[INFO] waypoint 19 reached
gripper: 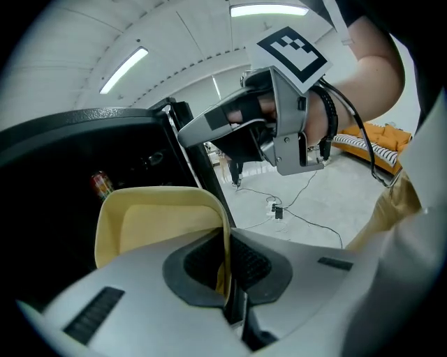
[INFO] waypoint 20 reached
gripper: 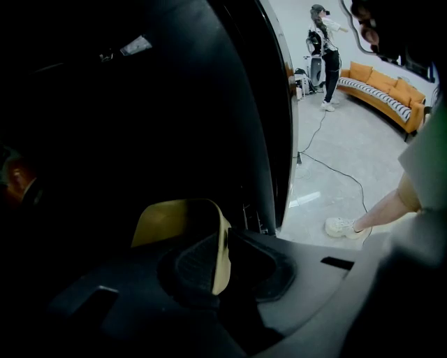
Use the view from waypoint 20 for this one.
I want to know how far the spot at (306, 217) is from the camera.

Maybe 0.71 metres.

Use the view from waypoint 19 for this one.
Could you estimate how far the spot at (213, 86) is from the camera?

Looks like 2.58 metres.

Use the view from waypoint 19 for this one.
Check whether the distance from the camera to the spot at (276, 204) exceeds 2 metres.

nope

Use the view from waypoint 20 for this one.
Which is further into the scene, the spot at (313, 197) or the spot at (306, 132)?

Looks like the spot at (306, 132).

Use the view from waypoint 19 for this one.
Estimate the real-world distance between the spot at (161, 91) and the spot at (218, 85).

Best guess: 1.84 metres.

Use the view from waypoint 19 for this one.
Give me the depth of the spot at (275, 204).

1.43 metres, roughly.

